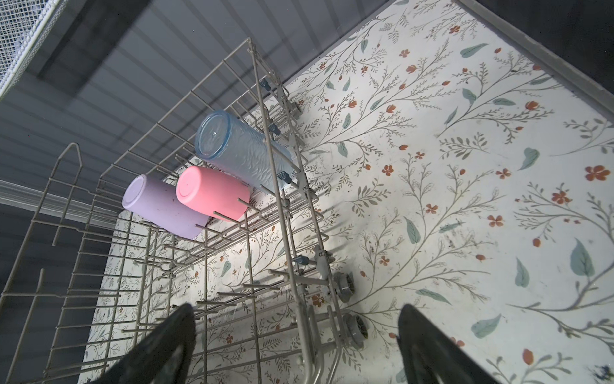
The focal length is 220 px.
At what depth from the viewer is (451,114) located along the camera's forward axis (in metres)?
0.323

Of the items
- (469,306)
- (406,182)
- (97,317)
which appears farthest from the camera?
(97,317)

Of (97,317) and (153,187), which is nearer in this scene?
(153,187)

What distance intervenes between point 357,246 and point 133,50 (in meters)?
0.570

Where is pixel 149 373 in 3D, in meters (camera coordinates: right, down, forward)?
(-0.045, 0.048, 0.061)

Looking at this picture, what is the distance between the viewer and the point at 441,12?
0.390 meters

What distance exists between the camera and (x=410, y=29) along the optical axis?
411 mm

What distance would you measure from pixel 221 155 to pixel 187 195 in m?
0.106

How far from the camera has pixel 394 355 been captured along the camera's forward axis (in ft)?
0.860

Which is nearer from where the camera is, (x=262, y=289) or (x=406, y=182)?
(x=406, y=182)

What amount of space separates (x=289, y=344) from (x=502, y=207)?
1.040 ft

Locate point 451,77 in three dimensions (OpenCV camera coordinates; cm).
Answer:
(21.5, -16.1, 34.1)

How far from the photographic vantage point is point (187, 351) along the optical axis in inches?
3.18

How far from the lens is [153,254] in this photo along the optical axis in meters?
0.557

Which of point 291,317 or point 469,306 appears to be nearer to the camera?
point 469,306

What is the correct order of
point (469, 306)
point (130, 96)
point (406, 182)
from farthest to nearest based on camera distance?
point (130, 96) → point (406, 182) → point (469, 306)

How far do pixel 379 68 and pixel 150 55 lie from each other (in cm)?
47.4

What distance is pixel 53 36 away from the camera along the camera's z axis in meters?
0.390

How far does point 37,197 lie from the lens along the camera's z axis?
2.184 feet

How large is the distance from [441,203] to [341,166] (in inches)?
6.17

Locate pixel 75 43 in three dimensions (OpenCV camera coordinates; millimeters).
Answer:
(-453, -273, 407)

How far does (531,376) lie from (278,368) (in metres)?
0.279

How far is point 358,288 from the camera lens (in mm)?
306
